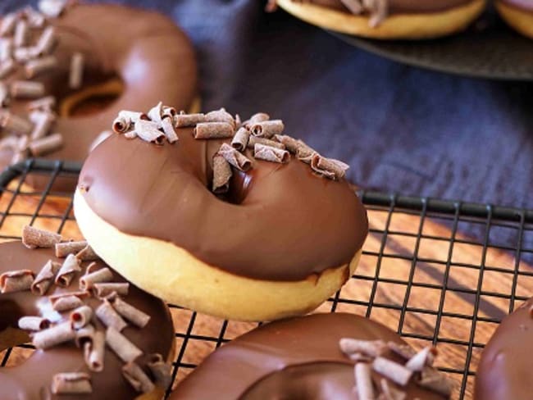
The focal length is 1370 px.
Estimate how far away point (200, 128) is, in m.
0.407
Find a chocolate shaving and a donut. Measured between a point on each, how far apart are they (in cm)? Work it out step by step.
Chocolate shaving: at (95, 352), depth ≈ 37.6 cm
Donut: at (221, 214), depth ≈ 38.4 cm
Difference across the image ≈ 5.1 cm
Depth difference = 38.4 − 37.6 = 0.8 cm
Total distance = √(difference across the image² + depth difference²) = √(5.1² + 0.8²) = 5.2 cm
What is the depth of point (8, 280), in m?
0.402
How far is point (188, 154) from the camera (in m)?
0.402
